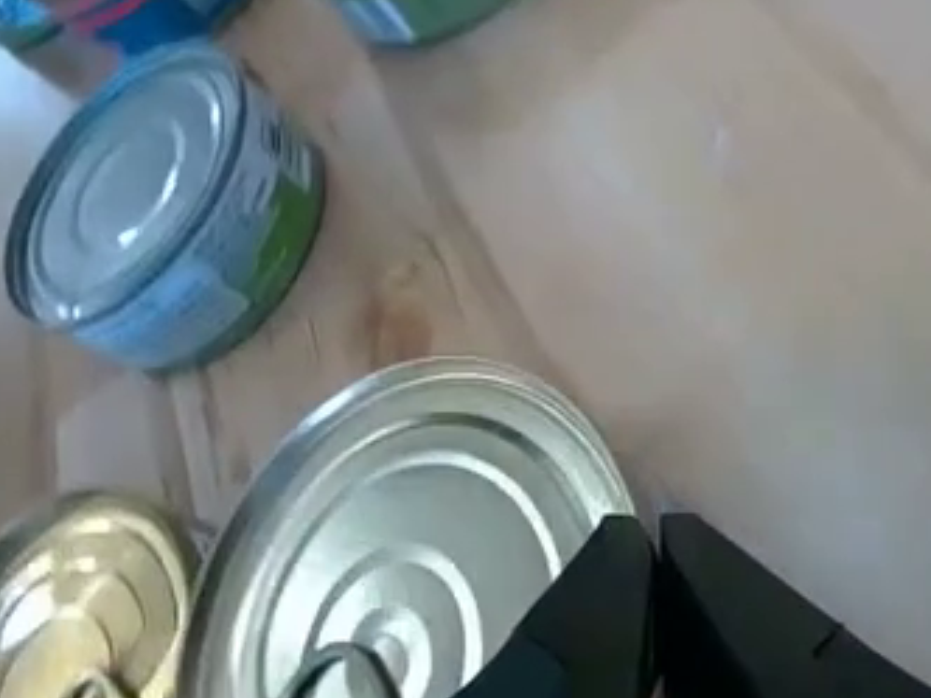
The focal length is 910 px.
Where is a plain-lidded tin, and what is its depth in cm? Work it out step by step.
Location: (169, 203)
Opposite edges: (95, 348), (248, 80)
Size in pixels = sqrt((248 - 95)**2 + (348 - 80)**2) = 309 px
Actual size ~ 7.7 cm
Distance from the camera = focal length * actual size / size in pixels = 910 * 7.7 / 309 = 22.7 cm
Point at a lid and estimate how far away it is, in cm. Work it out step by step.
Location: (138, 155)
Opposite edges: (29, 304), (225, 59)
Size in pixels = sqrt((225 - 29)**2 + (304 - 59)**2) = 314 px
Actual size ~ 8.1 cm
Distance from the camera = focal length * actual size / size in pixels = 910 * 8.1 / 314 = 23.5 cm
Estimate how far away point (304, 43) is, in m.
0.278
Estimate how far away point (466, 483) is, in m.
0.159
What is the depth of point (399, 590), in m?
0.159
